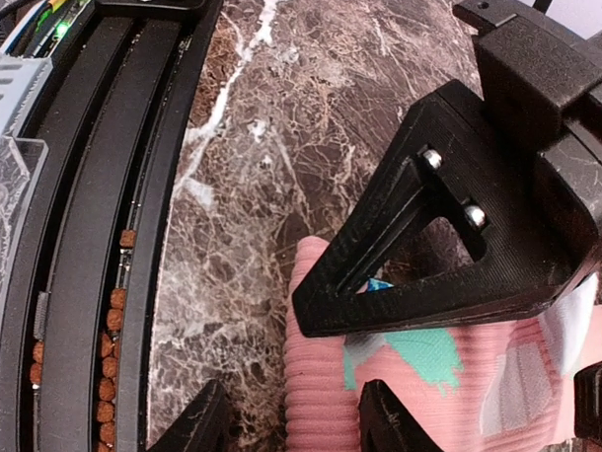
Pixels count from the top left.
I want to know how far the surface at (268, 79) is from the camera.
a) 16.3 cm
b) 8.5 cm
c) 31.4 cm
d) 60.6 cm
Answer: a) 16.3 cm
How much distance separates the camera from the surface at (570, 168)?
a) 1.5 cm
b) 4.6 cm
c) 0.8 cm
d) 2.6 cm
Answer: b) 4.6 cm
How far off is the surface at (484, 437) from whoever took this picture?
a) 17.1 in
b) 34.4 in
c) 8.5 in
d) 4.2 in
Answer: d) 4.2 in
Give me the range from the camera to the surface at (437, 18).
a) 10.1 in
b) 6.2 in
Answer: a) 10.1 in
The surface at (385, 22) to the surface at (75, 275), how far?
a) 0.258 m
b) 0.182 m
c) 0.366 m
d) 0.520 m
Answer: a) 0.258 m
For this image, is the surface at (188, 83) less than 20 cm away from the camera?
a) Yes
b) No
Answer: a) Yes
